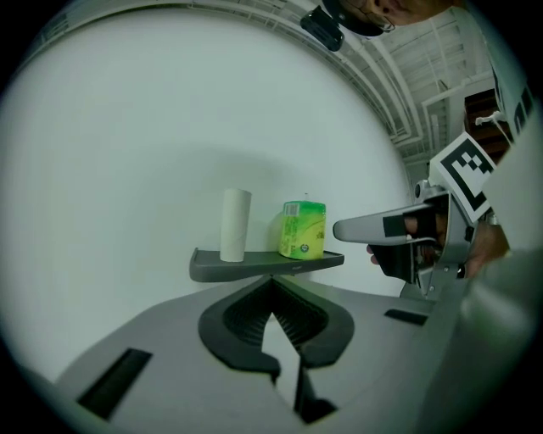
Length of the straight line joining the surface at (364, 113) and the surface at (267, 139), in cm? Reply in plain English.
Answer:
Best guess: 113.2 centimetres.
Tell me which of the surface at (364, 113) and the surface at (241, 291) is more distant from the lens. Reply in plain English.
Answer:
The surface at (364, 113) is further.
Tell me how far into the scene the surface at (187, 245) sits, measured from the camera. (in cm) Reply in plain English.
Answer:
19.7 centimetres.
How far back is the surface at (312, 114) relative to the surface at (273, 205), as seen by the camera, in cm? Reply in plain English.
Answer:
Roughly 10.9 centimetres farther from the camera.
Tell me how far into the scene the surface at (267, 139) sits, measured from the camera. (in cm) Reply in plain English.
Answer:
I'd say 29.0 centimetres.
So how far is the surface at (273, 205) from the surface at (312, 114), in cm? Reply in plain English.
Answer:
Roughly 40.1 centimetres in a straight line.
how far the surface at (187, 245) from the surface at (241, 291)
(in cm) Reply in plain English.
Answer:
About 17.2 centimetres, straight-line.
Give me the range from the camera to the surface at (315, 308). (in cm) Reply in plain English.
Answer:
6.1 centimetres from the camera.
